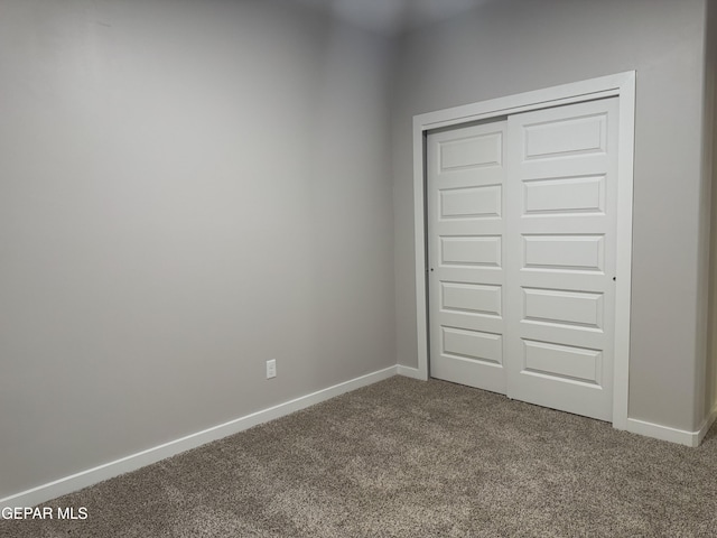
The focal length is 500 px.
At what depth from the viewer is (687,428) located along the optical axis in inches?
104

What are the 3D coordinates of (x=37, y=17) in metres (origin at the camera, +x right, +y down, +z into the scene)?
(-1.39, -1.09, 2.17)

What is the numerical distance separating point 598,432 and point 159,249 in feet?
8.60

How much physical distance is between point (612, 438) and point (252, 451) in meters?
1.97

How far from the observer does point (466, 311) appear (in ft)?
12.0

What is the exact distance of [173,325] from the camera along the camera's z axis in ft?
8.84

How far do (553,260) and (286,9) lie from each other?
2277 mm

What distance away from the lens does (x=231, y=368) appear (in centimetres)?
297

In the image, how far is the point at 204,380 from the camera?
2.85 m

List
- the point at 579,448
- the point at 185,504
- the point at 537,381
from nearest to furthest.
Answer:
the point at 185,504, the point at 579,448, the point at 537,381

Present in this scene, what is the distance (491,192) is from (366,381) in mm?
1658

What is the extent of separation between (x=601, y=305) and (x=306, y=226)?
1879mm

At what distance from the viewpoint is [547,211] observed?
10.2 ft

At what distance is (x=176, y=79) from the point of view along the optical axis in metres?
2.64

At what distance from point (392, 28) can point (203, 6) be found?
1445mm

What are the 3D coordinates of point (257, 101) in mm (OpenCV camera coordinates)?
(-609, -1006, 3008)

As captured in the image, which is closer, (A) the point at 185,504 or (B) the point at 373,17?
(A) the point at 185,504

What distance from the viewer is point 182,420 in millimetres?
2762

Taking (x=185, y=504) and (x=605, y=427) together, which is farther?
(x=605, y=427)

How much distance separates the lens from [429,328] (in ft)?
12.8

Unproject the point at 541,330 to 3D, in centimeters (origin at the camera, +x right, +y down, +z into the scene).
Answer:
(118, 39, 322)

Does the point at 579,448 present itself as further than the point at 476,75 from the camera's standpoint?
No

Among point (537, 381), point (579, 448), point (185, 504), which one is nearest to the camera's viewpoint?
point (185, 504)
